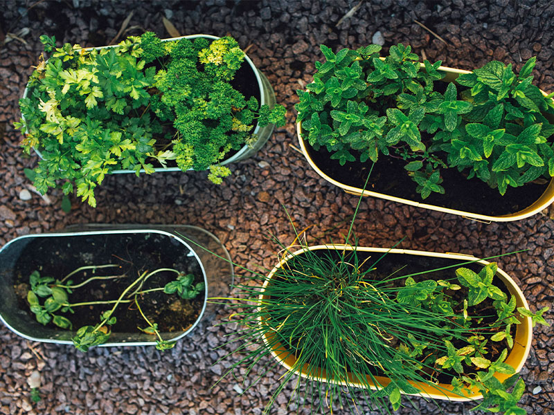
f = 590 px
Q1. Please determine whether the herb stem @ [89, 281] is closer to the camera than the yellow rimmed planter @ [426, 390].
A) Yes
B) No
A1. B) No

Q2. please estimate depth for the spot at pixel [529, 248]
A) 420 mm
B) 199 mm
C) 1877 mm
D) 888 mm
A2. D) 888 mm

Q3. Is the spot at pixel [496, 11] less than 600 mm from the camera?
A) No
B) Yes
A3. A) No

